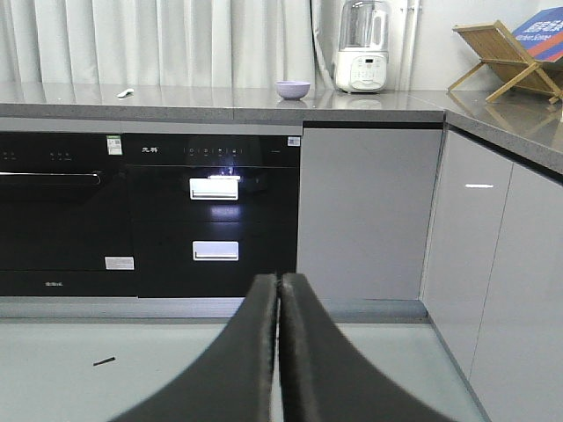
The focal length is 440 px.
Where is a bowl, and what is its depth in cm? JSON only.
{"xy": [290, 90], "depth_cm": 155.9}
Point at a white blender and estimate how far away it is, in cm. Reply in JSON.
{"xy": [362, 56], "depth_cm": 175.9}
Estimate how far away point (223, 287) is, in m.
1.64
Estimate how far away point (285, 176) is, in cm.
149.3
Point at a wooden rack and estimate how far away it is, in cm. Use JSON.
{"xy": [499, 50], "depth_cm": 166.0}
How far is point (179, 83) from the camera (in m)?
2.01
